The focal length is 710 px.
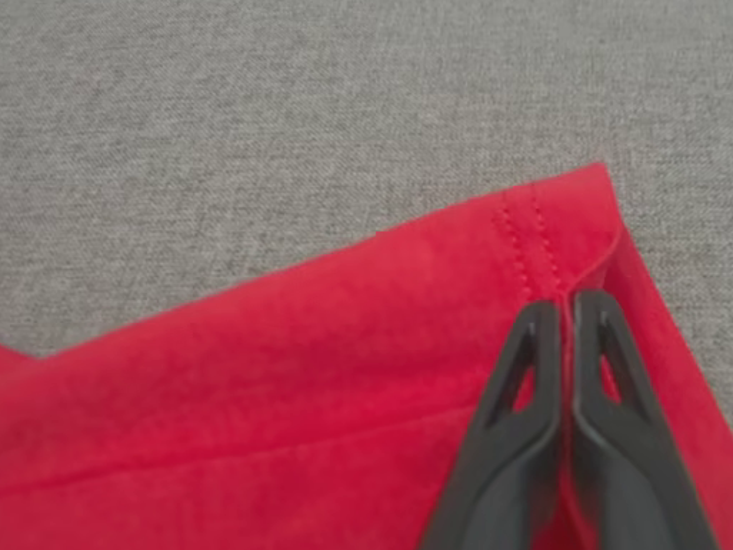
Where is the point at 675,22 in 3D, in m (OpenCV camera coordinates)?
(0.074, -0.063, 0.160)

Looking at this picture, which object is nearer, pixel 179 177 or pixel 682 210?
pixel 682 210

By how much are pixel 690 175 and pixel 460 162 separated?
0.166ft

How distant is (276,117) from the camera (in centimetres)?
18.4

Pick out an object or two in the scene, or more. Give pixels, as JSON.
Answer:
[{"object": "garment", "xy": [215, 425]}]

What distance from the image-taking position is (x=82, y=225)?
0.600 feet

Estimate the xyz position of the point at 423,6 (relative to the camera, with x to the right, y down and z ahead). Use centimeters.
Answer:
(1.5, -7.3, 19.3)

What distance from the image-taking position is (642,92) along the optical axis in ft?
0.496

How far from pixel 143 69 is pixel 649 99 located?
5.40 inches

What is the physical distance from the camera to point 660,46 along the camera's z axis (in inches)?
6.19

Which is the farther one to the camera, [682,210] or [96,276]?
[96,276]

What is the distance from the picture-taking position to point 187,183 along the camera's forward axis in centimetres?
18.0

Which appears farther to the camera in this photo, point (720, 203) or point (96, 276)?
point (96, 276)

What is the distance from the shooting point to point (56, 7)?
0.246m

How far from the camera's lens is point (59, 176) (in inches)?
7.70

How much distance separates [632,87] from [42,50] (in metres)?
0.173

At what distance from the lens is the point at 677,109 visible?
145mm
